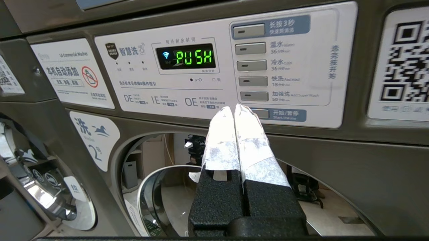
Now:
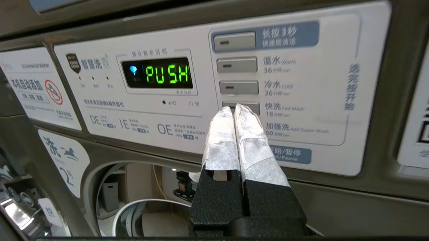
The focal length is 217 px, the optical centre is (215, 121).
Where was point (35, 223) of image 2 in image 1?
[57, 201]
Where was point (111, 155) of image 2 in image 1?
[141, 128]
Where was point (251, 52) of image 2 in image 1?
[261, 38]
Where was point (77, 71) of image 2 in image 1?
[114, 58]
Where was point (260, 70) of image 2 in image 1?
[268, 52]
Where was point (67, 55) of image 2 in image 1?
[107, 44]
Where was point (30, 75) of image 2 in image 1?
[67, 63]
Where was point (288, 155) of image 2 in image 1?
[289, 115]
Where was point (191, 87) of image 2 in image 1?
[214, 66]
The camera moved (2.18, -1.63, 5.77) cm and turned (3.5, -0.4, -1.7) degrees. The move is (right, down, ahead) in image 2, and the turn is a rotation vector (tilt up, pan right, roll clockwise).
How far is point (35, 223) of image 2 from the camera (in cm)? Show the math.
In image 1: (57, 201)
Lens distortion: small
Corrected for the turn = (57, 201) rotated by (-3.5, 0.4, 1.7) degrees = (53, 211)
Disparity in x = 53 − 35 = 18 px
Pixels from centre = 53 − 215 = -162 px
Depth = (focal length × move right − pixels from centre × move ahead) / disparity = (217 × 2.18 − (-162) × 5.77) / 18 = (473.06 − (-934.74)) / 18 = 1407.8 / 18 = 78.2 cm
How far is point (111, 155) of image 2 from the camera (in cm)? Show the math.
In image 1: (141, 128)
Lens distortion: small
Corrected for the turn = (141, 128) rotated by (-3.5, 0.4, 1.7) degrees = (142, 139)
Disparity in x = 142 − 111 = 31 px
Pixels from centre = 142 − 215 = -73 px
Depth = (focal length × move right − pixels from centre × move ahead) / disparity = (217 × 2.18 − (-73) × 5.77) / 31 = (473.06 − (-421.21)) / 31 = 894.27 / 31 = 28.8 cm
